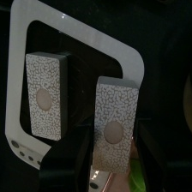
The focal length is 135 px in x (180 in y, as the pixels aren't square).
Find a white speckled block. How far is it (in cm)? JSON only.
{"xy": [114, 126], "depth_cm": 12.4}
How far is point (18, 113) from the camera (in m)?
0.177
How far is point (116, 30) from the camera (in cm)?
16.2
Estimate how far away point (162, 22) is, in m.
0.152
